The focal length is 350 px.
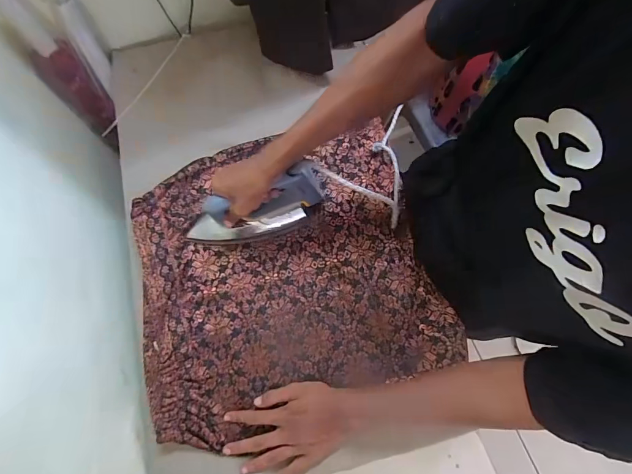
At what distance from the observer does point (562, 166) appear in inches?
9.72

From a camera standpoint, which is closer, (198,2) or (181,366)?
(181,366)

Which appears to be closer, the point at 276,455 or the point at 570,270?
the point at 570,270

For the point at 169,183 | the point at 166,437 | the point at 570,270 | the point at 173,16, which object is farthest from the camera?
the point at 173,16

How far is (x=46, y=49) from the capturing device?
600 mm

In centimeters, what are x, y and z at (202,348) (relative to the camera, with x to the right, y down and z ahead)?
(-17.7, 17.3, 53.8)

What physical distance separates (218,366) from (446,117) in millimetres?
904

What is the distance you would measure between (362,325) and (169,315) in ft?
0.995

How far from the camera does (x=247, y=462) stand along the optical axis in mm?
499

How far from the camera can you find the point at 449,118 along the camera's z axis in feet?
3.330

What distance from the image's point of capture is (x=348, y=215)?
0.582 metres

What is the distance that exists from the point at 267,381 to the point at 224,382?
0.066 m

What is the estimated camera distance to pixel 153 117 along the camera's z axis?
64.5 cm

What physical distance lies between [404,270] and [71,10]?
0.704 meters

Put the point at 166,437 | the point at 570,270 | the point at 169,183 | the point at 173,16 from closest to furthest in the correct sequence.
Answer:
the point at 570,270 < the point at 166,437 < the point at 169,183 < the point at 173,16

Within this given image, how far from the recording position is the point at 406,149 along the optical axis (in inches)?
62.41

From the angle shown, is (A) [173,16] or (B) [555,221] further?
(A) [173,16]

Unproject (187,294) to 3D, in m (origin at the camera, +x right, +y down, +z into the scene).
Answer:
(-0.209, 0.094, 0.561)

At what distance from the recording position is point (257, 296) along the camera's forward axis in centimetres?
55.8

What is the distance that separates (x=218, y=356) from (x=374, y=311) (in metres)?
0.252

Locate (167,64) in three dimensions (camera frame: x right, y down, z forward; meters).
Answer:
(-0.280, -0.325, 0.648)

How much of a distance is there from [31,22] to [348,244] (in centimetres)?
63.5

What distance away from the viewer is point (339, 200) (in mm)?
592
